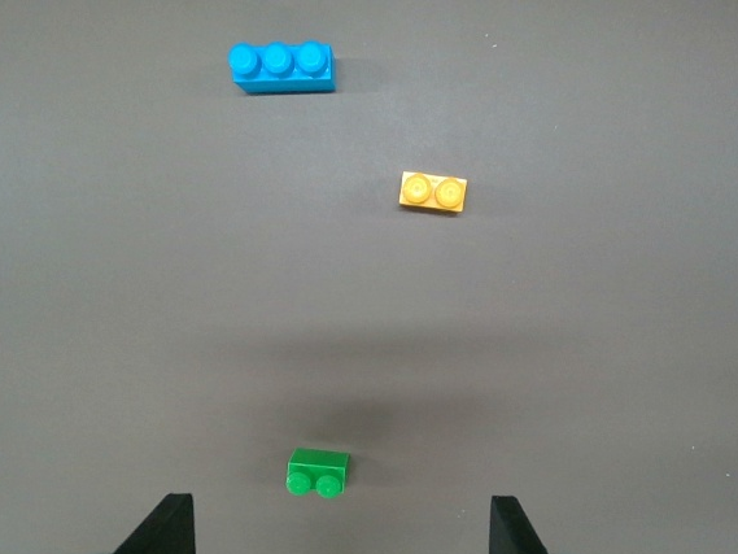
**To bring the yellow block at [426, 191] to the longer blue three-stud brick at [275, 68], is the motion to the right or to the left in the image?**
Left.

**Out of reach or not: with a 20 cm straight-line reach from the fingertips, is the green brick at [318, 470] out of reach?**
Yes.

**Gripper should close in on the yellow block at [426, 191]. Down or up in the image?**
Up.

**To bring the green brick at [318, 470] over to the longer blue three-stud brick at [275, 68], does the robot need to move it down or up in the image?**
Up.

